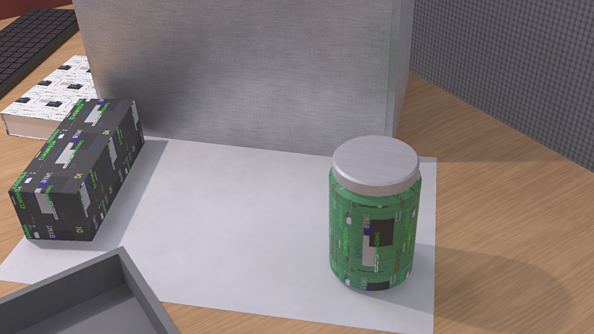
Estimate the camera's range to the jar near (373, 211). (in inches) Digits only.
20.1
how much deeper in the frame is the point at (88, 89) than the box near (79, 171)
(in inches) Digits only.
8.5
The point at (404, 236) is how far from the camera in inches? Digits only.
21.2
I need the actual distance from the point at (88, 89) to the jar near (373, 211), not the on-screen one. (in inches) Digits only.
20.2
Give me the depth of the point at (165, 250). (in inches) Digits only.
24.8
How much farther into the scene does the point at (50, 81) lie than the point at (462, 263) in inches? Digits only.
10.8
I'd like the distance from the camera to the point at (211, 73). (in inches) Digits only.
28.6
